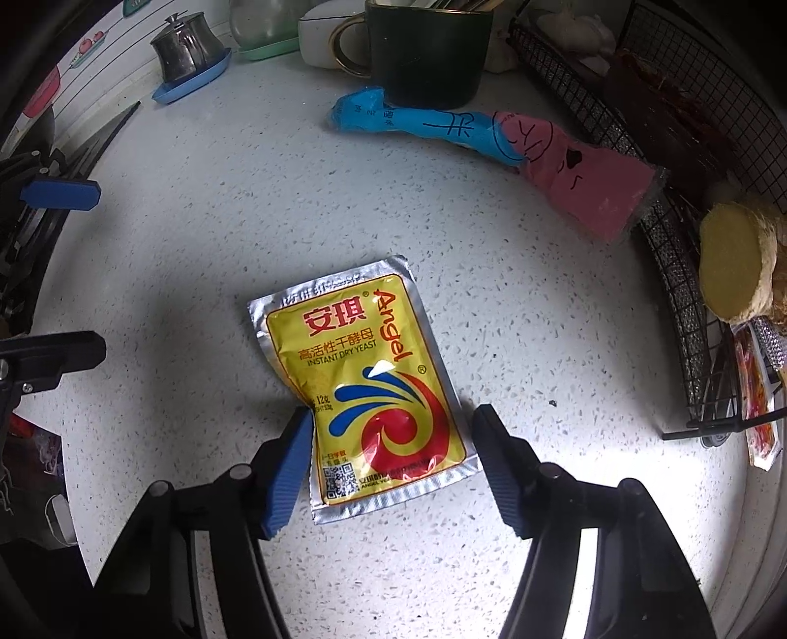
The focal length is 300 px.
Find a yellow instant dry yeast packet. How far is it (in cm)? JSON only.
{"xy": [350, 340], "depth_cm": 12.2}
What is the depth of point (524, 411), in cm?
11.6
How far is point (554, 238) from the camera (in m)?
0.140
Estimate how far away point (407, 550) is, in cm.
10.0
